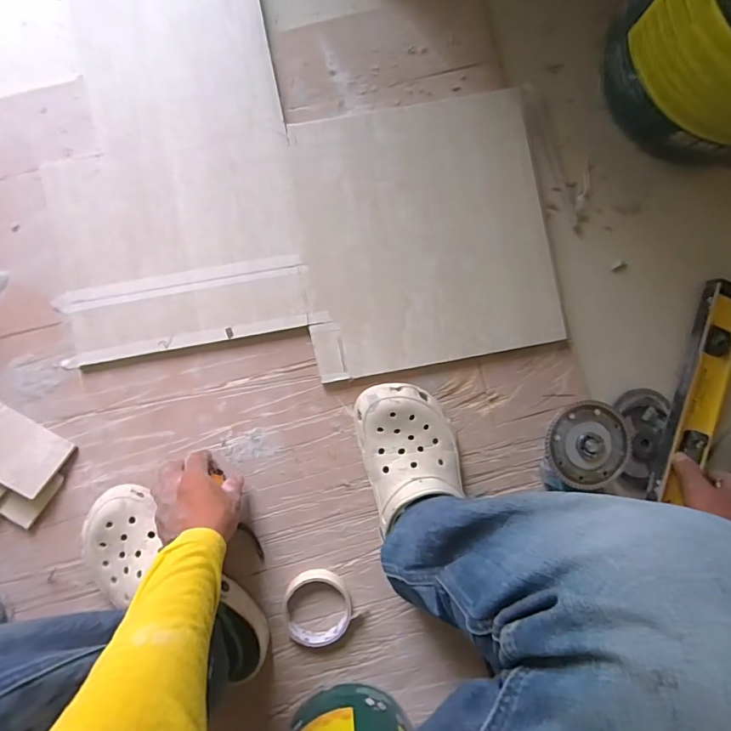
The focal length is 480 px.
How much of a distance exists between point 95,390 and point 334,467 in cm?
31.2

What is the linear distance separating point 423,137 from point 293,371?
1.112 feet

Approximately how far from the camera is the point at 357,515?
2.005ft

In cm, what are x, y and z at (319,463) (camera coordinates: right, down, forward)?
(-5.9, 12.4, 60.9)

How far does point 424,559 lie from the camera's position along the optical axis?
446mm

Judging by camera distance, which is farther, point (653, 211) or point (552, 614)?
point (653, 211)

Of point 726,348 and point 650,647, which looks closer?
point 650,647

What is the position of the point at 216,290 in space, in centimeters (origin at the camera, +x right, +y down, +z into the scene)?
(-18.2, -9.2, 58.8)

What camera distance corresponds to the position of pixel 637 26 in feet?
1.788

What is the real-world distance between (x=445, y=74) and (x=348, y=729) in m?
0.793

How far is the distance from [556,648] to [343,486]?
0.419 meters

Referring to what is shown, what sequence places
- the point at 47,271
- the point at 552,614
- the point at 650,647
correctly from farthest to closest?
the point at 47,271
the point at 552,614
the point at 650,647

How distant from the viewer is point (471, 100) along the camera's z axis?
24.10 inches

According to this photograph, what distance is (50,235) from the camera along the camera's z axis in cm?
58.4

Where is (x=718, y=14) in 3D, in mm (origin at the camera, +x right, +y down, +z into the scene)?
(328, -326, 447)

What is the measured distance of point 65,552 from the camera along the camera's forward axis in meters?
0.593

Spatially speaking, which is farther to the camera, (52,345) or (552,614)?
(52,345)

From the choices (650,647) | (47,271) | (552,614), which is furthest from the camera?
(47,271)

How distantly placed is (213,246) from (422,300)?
266mm

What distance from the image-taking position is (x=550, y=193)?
2.127ft

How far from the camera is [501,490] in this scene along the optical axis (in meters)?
0.622

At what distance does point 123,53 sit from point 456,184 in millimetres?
441

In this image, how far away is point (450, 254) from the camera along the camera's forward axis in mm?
607
